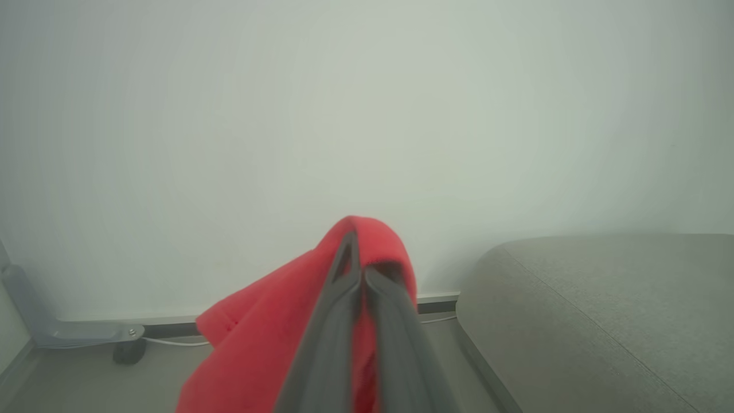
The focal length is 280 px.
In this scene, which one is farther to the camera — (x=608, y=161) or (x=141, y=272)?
(x=608, y=161)

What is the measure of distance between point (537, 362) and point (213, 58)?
0.773 metres

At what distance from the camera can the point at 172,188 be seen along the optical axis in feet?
1.754

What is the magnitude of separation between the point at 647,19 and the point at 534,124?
1.097ft

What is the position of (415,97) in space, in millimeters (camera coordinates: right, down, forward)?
(98, -247, 569)

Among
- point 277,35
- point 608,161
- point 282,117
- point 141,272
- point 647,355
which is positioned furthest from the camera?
point 608,161

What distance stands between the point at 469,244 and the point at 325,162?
0.485m

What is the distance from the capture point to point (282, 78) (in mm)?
494

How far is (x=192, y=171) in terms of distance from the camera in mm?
530

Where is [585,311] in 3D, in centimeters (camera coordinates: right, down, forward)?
(36.2, 15.6, 45.1)

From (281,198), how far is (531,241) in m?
0.593

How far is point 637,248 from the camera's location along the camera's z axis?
61.6 cm

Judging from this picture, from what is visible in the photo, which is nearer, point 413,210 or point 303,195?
point 303,195

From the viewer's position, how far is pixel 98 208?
0.515 meters

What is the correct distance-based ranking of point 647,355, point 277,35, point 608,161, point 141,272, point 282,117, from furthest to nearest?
point 608,161
point 141,272
point 282,117
point 277,35
point 647,355

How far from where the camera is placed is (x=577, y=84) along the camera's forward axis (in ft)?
2.088

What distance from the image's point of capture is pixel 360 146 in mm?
589

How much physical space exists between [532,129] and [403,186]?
346mm

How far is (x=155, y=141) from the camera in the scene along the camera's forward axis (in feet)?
1.607

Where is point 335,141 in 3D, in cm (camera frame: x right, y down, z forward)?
(-6.4, -15.6, 57.3)

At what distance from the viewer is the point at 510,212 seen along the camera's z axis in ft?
2.594

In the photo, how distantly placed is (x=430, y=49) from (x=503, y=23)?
0.160 metres

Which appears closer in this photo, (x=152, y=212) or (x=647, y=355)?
(x=647, y=355)
